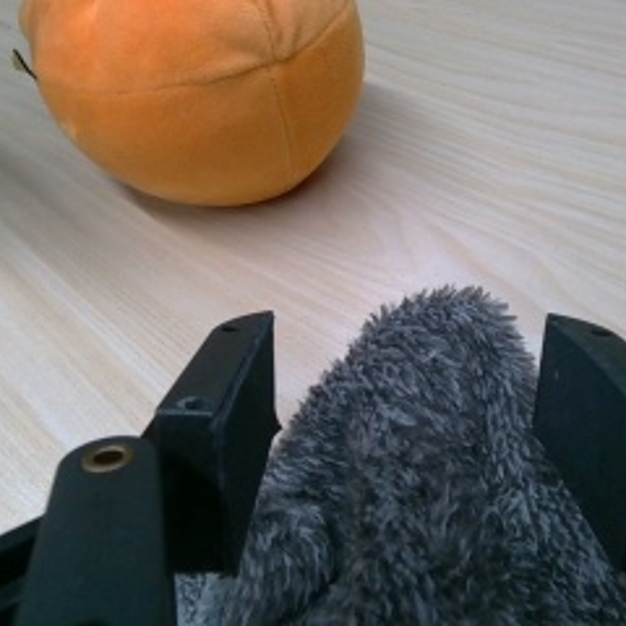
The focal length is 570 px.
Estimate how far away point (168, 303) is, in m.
0.22
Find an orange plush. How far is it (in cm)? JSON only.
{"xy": [199, 89], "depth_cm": 18.6}
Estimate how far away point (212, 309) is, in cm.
21.4
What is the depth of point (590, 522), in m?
0.08
